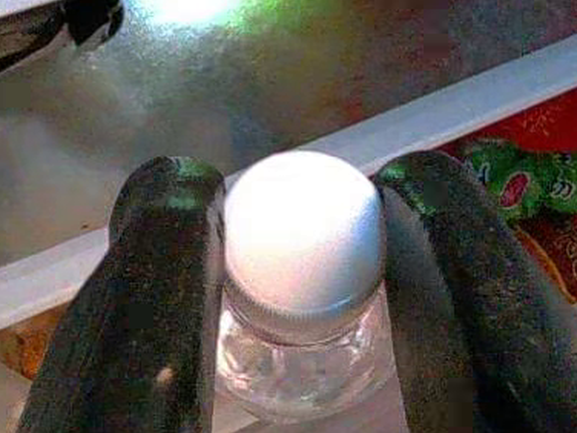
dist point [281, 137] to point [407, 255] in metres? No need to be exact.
0.31
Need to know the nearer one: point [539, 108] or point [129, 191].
point [129, 191]
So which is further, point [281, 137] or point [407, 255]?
point [281, 137]
